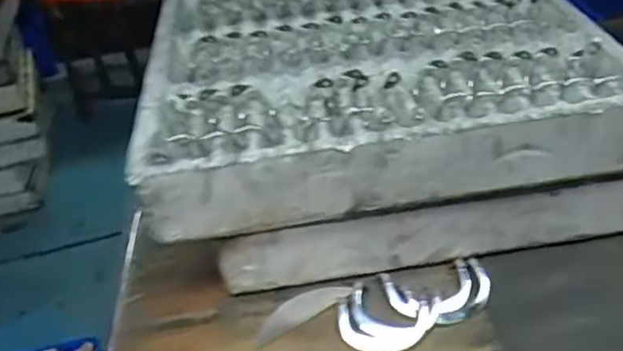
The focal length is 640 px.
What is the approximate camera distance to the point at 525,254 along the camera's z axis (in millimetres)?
722

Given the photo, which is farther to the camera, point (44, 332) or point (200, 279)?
point (44, 332)

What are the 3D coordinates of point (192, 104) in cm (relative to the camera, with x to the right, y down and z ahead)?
(-13.2, -7.9, 73.7)

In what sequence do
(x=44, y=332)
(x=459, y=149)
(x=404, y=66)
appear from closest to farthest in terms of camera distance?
(x=459, y=149)
(x=404, y=66)
(x=44, y=332)

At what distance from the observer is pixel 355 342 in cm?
64.9

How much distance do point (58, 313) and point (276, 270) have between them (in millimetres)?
1417

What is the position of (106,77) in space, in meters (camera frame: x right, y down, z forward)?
(-0.829, -0.396, 2.718)

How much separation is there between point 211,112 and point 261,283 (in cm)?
20.3

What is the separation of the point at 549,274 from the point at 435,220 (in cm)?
15.6

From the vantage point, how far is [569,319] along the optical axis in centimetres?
65.8

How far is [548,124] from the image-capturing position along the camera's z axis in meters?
0.609

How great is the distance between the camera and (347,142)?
0.600 metres

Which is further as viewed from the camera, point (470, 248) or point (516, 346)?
point (470, 248)

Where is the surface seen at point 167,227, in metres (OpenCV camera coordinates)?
(-0.138, 0.050, 0.632)

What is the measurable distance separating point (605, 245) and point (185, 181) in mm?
485

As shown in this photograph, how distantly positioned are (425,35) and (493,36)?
0.089 m

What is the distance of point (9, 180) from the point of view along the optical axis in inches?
86.09

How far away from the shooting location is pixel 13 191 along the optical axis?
7.296 ft

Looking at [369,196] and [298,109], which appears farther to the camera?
[298,109]

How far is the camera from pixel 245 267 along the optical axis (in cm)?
69.2

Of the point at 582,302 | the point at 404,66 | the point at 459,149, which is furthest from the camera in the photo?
the point at 404,66

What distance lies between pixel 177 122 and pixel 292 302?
23.3 centimetres

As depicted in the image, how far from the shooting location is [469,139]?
60.7 cm
